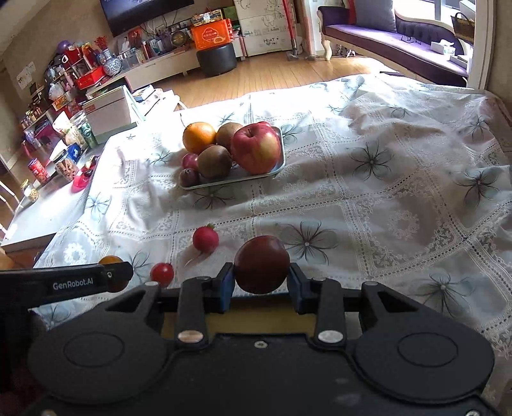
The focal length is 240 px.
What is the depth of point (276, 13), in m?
1.997
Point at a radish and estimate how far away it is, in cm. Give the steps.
Pixel: (205, 239)
Edges: (199, 227), (211, 252)
Span in the image = sqrt((211 - 199)^2 + (252 - 227)^2) = 28 px
Physical span ≈ 3.9 cm
Depth = focal length * physical span / span in the image = 240 * 3.9 / 28 = 33.4 cm
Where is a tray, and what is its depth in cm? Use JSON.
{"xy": [237, 175], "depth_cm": 39.4}
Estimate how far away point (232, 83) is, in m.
1.914
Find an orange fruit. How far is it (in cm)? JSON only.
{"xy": [200, 133], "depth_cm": 42.3}
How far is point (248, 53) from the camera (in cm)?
237.5
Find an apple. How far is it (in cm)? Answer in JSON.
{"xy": [255, 145], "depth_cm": 33.5}
